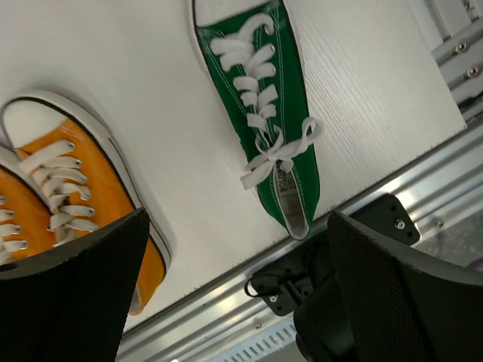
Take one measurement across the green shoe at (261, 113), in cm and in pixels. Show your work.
True size ≈ 7.1 cm
Edges: (232, 123), (306, 100)
Size in pixels = √((306 - 232)² + (123 - 100)²) = 77 px
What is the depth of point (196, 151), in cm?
32.2
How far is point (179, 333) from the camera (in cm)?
39.9
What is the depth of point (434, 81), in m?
0.294
